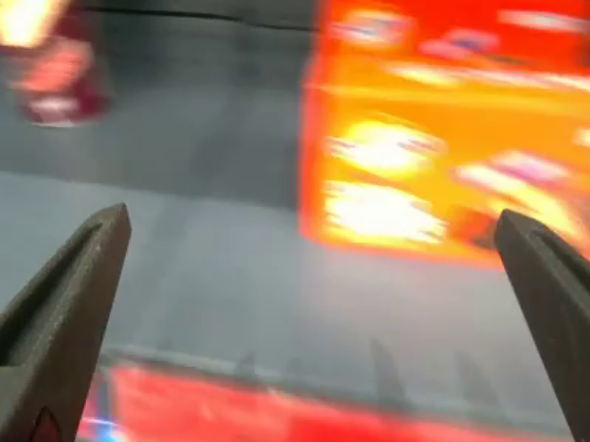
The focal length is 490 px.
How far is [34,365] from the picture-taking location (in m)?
0.07

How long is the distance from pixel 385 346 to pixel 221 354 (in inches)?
3.19

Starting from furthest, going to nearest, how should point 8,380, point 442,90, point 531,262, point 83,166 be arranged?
point 83,166
point 442,90
point 531,262
point 8,380

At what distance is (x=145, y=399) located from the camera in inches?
9.34

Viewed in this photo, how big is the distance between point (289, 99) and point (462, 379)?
0.24 meters

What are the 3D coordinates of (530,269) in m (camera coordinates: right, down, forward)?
(0.051, 0.011, 0.107)

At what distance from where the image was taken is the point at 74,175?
31.8cm

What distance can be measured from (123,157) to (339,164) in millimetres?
160

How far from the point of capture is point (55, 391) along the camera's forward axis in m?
0.08

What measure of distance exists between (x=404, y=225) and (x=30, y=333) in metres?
0.22

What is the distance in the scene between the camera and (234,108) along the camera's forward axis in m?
0.37

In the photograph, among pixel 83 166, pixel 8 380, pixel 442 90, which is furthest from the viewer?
pixel 83 166

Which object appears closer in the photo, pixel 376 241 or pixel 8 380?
pixel 8 380

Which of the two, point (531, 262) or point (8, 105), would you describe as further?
point (8, 105)

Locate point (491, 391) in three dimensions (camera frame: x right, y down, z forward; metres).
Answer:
(0.092, 0.080, 0.228)

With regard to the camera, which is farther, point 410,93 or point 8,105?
point 8,105

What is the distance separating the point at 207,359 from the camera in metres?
0.24

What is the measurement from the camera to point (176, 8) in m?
0.40

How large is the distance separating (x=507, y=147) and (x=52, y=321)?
0.21 metres

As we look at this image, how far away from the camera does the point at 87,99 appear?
36.9 cm

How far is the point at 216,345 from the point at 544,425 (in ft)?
0.51

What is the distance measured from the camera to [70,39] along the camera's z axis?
0.34 metres

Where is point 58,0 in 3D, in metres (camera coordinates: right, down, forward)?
(-0.159, -0.148, 0.328)
